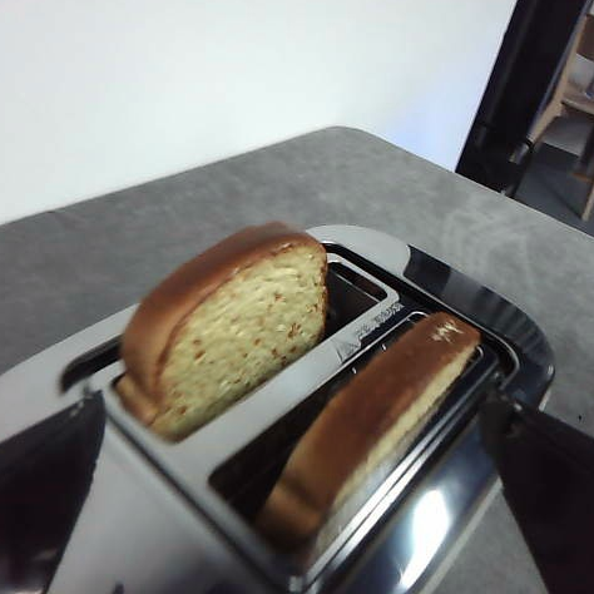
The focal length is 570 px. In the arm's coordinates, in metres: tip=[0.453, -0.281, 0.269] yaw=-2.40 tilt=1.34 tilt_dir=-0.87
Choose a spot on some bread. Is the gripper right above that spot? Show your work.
Bread: at (224, 328)
Where the gripper would land: (265, 558)
Error right in the image ≈ -0.021 m
Error up in the image ≈ 0.076 m
Image right, in the arm's axes = (cos(yaw), sin(yaw)) = (cos(-2.40), sin(-2.40)) = (-0.737, -0.675)
Image up, in the arm's axes = (-sin(yaw), cos(yaw)) = (0.675, -0.737)
Move = error right × image right + error up × image up = -0.021 × (-0.737, -0.675) + 0.076 × (0.675, -0.737) = (0.067, -0.042) m
Goal = tip + move = (0.453, -0.281) + (0.067, -0.042) = (0.520, -0.323) m
Length of the move = √(0.067² + (-0.042)²) = 0.079 m
Lined up (within 0.02 m)? 0.079 ≥ 0.02, so no
